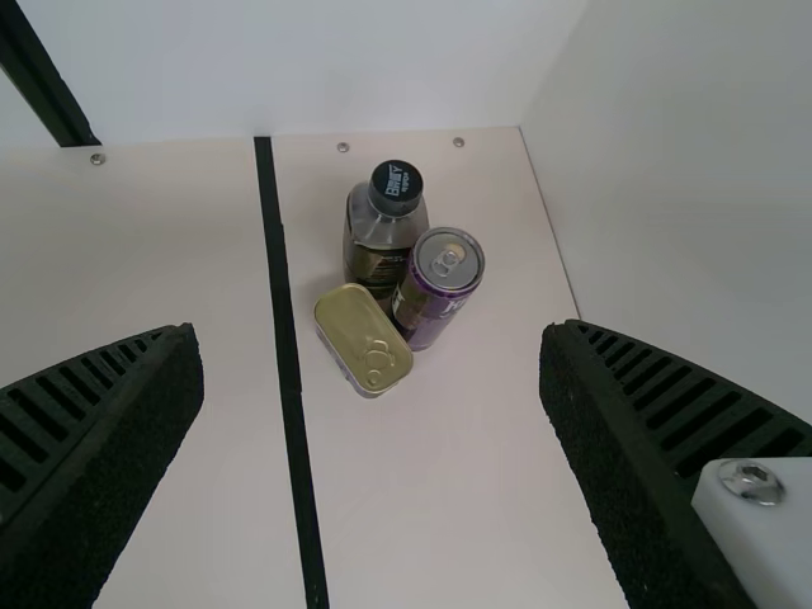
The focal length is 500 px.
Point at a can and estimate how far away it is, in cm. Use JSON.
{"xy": [447, 260], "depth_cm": 36.9}
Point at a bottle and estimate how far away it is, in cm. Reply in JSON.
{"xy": [387, 216], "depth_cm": 37.9}
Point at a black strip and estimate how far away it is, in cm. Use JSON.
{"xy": [27, 62], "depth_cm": 42.1}
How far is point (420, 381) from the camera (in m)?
0.49
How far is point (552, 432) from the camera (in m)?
0.49
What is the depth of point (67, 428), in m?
0.07
